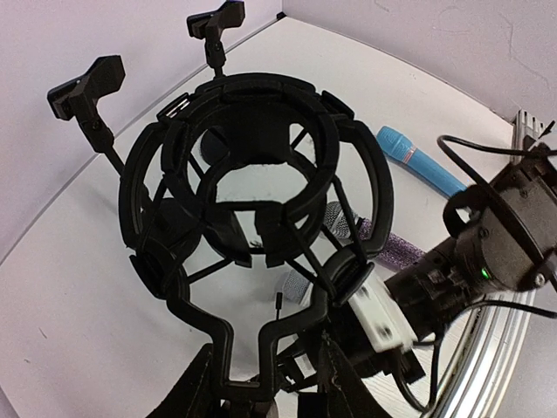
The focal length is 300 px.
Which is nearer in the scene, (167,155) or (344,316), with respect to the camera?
(167,155)

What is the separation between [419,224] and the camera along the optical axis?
444 millimetres

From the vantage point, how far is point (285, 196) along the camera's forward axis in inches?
18.31

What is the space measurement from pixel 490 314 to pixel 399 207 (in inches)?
9.21

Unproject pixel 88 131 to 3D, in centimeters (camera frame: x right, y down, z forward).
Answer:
(-17.1, -7.0, 22.4)

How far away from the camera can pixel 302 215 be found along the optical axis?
3.69 inches

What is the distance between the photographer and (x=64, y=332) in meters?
0.35

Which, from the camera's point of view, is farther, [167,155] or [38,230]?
[38,230]

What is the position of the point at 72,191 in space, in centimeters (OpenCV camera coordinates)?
(-39.0, -3.2, 46.9)

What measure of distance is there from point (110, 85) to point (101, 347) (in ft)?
1.16

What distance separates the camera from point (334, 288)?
8.9 centimetres

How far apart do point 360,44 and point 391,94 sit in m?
0.21

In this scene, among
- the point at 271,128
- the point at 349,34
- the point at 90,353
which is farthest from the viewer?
the point at 349,34

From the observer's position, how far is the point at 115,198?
1.519 feet

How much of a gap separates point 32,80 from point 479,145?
2.805ft

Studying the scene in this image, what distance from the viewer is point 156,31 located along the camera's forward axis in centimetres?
49.2

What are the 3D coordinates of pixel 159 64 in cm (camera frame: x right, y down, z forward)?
(-25.4, -31.1, 55.1)

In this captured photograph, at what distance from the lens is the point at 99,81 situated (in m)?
0.21

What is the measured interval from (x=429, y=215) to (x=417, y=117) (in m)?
0.23

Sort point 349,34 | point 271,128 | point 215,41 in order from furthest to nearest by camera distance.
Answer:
point 349,34, point 215,41, point 271,128

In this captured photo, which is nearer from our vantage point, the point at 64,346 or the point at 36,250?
the point at 64,346

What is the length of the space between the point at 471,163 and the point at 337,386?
0.59m

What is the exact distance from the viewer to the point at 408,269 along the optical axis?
0.21m
